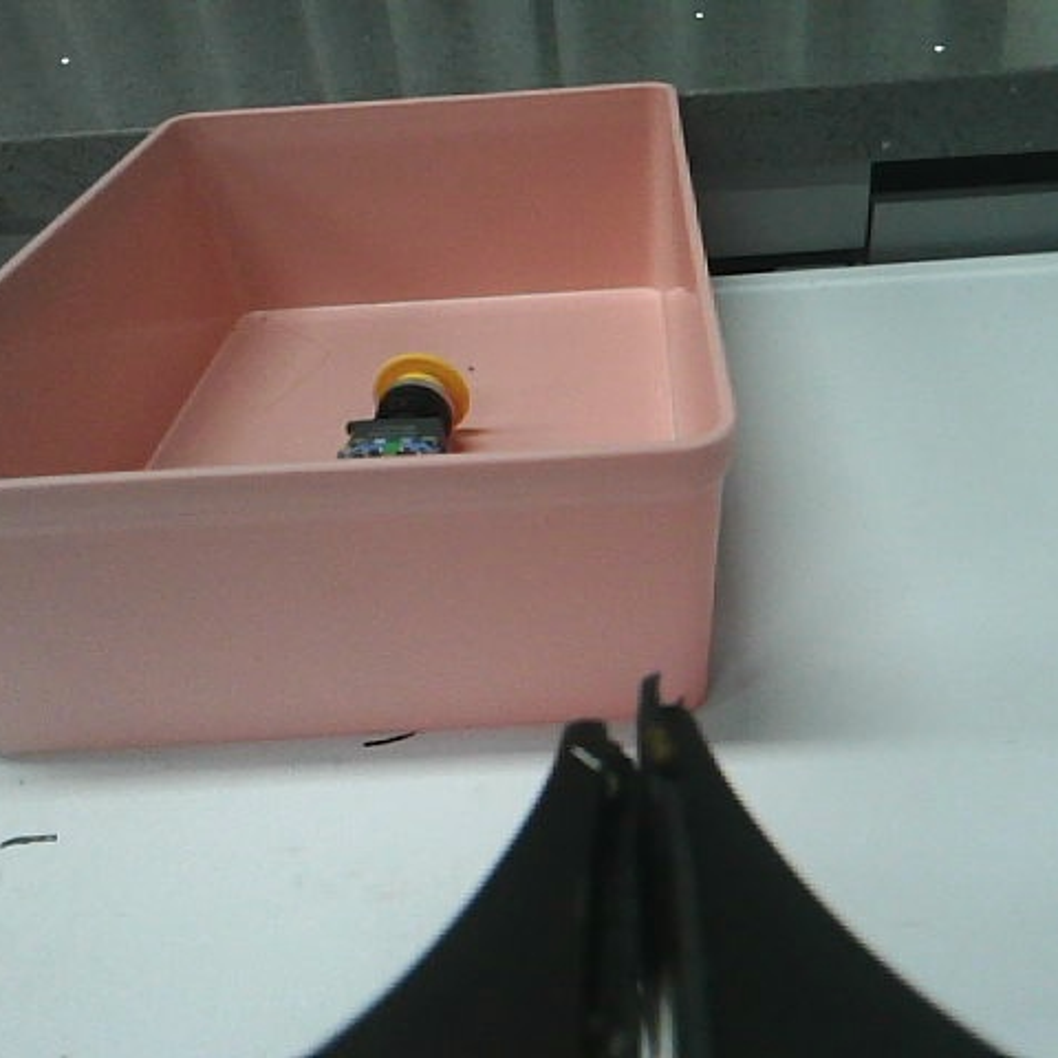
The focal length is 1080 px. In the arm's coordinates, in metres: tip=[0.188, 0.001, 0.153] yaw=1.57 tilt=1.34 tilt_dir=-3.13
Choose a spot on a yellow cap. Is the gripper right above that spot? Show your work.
Yellow cap: at (426, 369)
Spot straight below the gripper: below the picture
Gap right in the picture: about -0.086 m
Gap up in the picture: about 0.308 m
Picture right, in the arm's axes = (cos(yaw), sin(yaw)) = (cos(1.57), sin(1.57)) = (0.001, 1.000)
Picture up, in the arm's axes = (-sin(yaw), cos(yaw)) = (-1.000, 0.001)
Move = gap right * picture right + gap up * picture up = -0.086 * (0.001, 1.000) + 0.308 * (-1.000, 0.001) = (-0.308, -0.086) m
Goal = tip + move = (0.188, 0.001) + (-0.308, -0.086) = (-0.120, -0.085) m
Length of the move = sqrt((-0.308)^2 + (-0.086)^2) = 0.320 m
Lined up (within 0.02 m)? 0.320 >= 0.02, so no
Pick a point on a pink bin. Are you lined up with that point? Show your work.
Pink bin: at (157, 560)
Spot straight below the gripper: below the picture
Gap right in the picture: about -0.123 m
Gap up in the picture: about 0.140 m
Picture right, in the arm's axes = (cos(yaw), sin(yaw)) = (cos(1.57), sin(1.57)) = (0.001, 1.000)
Picture up, in the arm's axes = (-sin(yaw), cos(yaw)) = (-1.000, 0.001)
Move = gap right * picture right + gap up * picture up = -0.123 * (0.001, 1.000) + 0.140 * (-1.000, 0.001) = (-0.140, -0.123) m
Goal = tip + move = (0.188, 0.001) + (-0.140, -0.123) = (0.048, -0.122) m
Length of the move = sqrt((-0.140)^2 + (-0.123)^2) = 0.186 m
Lined up (within 0.02 m)? 0.186 >= 0.02, so no
